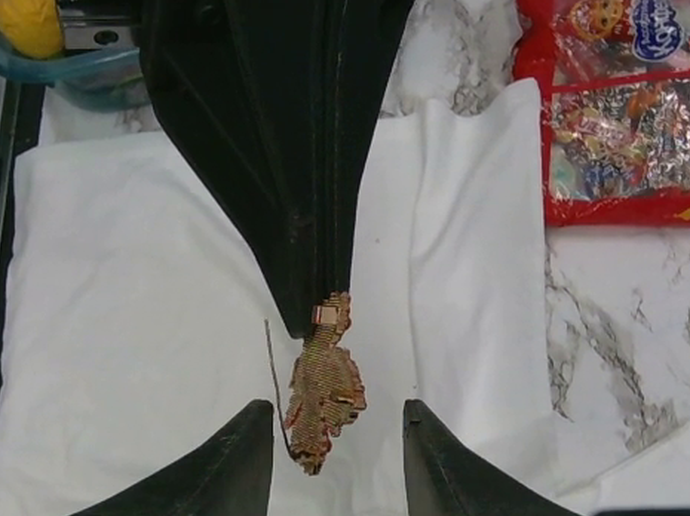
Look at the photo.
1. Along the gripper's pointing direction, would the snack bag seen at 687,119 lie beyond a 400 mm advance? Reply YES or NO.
NO.
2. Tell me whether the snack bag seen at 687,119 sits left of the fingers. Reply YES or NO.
NO.
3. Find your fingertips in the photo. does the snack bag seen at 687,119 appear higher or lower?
Higher.
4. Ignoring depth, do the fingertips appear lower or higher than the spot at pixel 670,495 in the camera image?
Higher.
